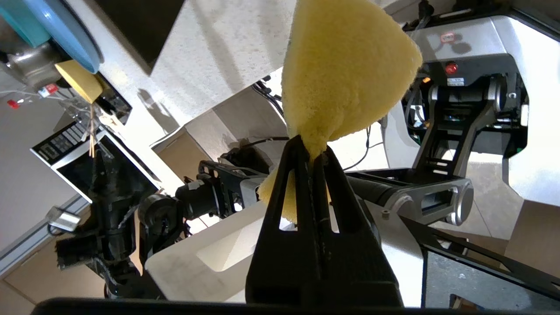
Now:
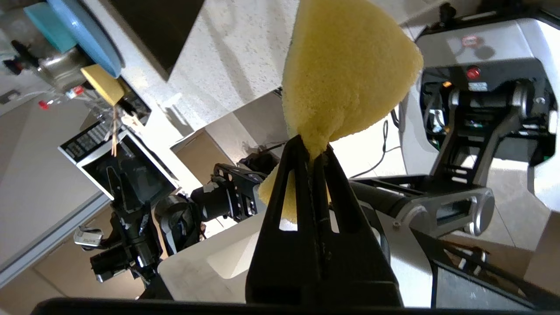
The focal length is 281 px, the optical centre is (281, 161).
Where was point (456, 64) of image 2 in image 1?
[435, 60]
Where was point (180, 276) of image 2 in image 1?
[169, 271]
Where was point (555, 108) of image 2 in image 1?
[527, 102]
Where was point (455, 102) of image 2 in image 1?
[434, 97]
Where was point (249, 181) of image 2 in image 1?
[235, 177]
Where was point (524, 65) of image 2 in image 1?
[498, 61]
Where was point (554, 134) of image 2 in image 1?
[525, 127]
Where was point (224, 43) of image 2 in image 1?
[212, 31]
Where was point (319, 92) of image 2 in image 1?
moved
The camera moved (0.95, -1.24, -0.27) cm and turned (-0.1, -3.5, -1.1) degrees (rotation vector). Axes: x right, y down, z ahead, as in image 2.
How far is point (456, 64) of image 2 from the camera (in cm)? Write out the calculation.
Same point in image 1: (435, 60)
Lens distortion: small
Corrected for the turn = (435, 60) rotated by (0.1, 3.5, 1.1) degrees = (460, 59)
Parallax in y = 59 - 64 = -5 px, too small to triangulate
Estimated depth ~ 80.1 cm
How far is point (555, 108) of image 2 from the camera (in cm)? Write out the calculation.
Same point in image 1: (527, 102)
Lens distortion: too large to triangulate
Estimated depth ~ 75.9 cm
